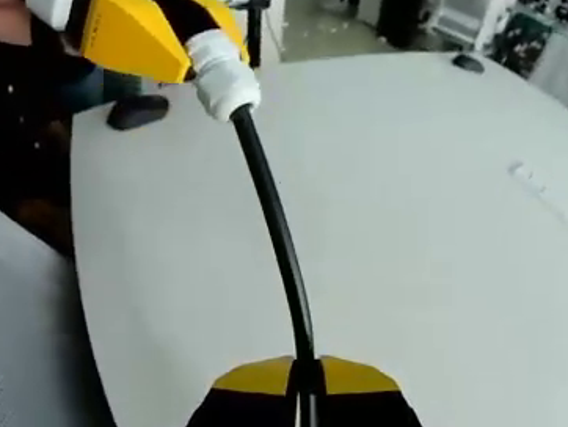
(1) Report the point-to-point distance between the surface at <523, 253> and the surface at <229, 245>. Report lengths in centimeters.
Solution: 33.1
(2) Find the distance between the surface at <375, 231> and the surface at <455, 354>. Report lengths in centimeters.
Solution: 14.8
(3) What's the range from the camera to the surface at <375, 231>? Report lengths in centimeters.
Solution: 33.1
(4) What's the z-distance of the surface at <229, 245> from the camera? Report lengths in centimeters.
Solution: 31.0
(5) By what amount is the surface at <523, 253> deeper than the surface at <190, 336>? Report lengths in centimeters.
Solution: 7.0
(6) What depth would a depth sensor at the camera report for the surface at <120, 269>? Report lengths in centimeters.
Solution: 28.0
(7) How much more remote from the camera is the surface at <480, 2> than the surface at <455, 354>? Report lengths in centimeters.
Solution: 156.2
